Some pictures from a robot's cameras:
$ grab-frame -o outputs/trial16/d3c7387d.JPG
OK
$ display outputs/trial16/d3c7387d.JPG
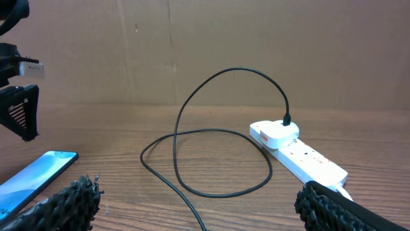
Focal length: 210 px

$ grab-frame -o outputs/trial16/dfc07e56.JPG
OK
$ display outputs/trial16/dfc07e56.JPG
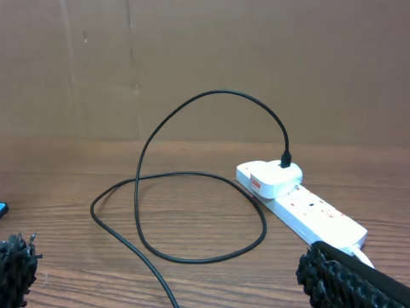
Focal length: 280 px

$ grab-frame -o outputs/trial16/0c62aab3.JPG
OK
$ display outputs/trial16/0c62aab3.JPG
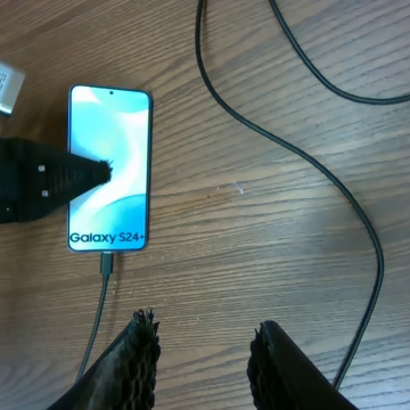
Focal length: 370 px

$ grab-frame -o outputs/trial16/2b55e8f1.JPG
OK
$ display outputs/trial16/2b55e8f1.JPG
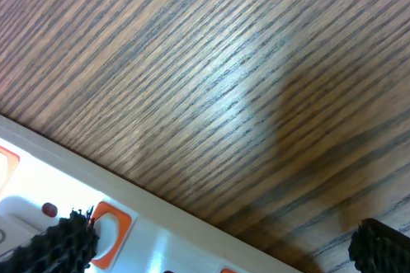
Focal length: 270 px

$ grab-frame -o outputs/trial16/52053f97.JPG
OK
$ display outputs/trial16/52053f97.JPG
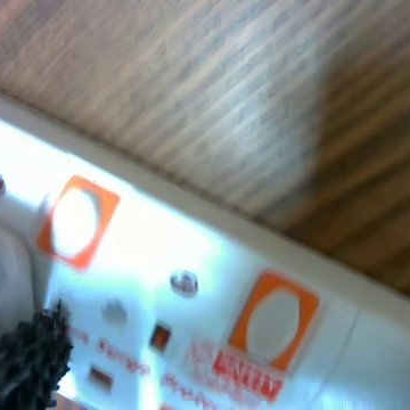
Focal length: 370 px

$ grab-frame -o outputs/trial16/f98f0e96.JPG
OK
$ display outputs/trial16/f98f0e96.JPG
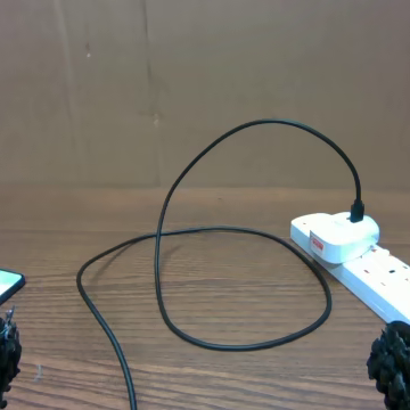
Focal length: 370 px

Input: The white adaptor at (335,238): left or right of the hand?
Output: right
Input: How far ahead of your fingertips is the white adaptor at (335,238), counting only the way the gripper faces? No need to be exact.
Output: 26 cm
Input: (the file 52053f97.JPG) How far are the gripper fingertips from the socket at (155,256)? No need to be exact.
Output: 3 cm
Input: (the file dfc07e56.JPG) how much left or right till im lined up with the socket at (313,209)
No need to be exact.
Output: right by 18 cm
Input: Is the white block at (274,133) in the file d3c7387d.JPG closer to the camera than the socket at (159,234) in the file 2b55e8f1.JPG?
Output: no
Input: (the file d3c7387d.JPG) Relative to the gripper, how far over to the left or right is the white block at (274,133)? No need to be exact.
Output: right by 13 cm
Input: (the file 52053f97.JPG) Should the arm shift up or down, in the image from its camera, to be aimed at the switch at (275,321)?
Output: up
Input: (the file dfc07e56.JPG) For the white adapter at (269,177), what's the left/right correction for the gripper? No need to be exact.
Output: right by 13 cm
